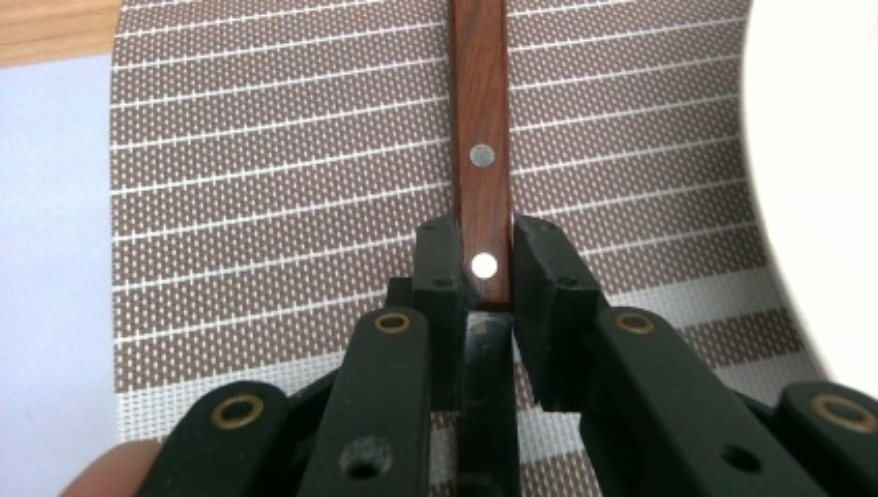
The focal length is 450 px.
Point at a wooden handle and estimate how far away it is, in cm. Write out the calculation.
Location: (489, 193)
Edge pixels: (451, 155), (507, 154)
Size in pixels = √((507 − 451)² + (155 − 154)²) = 56 px
Physical size ≈ 1.3 cm
Depth = focal length × physical size ÷ size in pixels = 450 × 1.3 ÷ 56 = 10.4 cm
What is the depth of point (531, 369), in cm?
8.5
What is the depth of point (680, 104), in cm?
13.1
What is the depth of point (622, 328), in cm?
7.0
